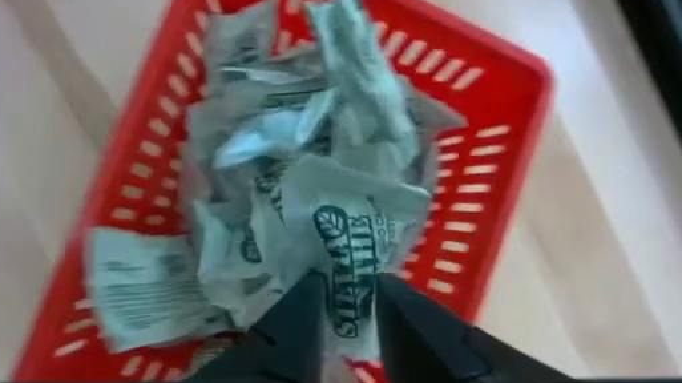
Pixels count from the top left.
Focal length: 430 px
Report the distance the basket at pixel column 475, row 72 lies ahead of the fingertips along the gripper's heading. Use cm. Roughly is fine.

About 5 cm along the axis.

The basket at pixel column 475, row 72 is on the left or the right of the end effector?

Pretty sure it's right.

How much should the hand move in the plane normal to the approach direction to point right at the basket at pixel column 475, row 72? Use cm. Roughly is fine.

The gripper should go 4 cm to the right and 5 cm up.

